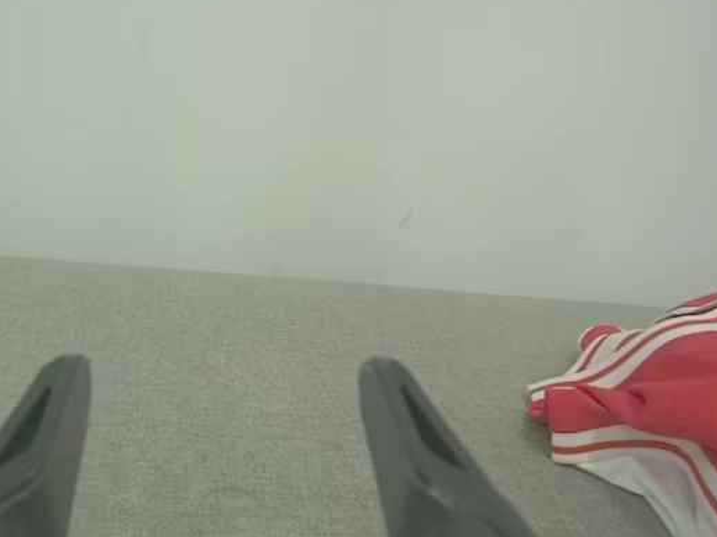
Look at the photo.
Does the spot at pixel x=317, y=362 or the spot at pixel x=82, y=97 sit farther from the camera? The spot at pixel x=82, y=97.
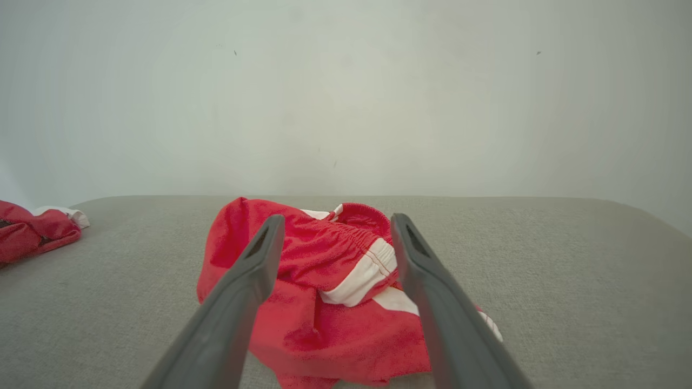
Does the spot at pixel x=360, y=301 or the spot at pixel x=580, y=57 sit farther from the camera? The spot at pixel x=580, y=57.
